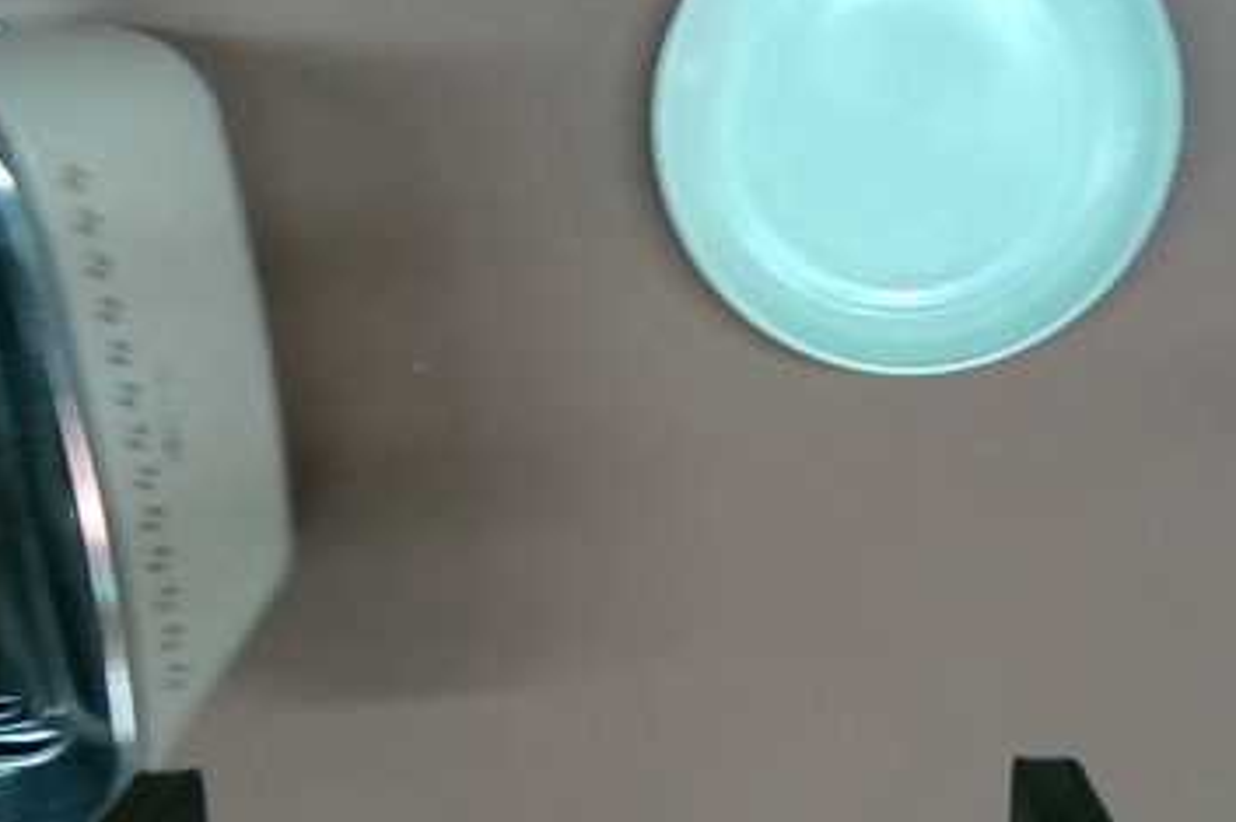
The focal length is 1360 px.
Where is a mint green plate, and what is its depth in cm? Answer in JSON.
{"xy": [922, 75], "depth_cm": 53.0}
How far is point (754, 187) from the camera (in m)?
0.536
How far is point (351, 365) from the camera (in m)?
0.556
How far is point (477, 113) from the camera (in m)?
0.536
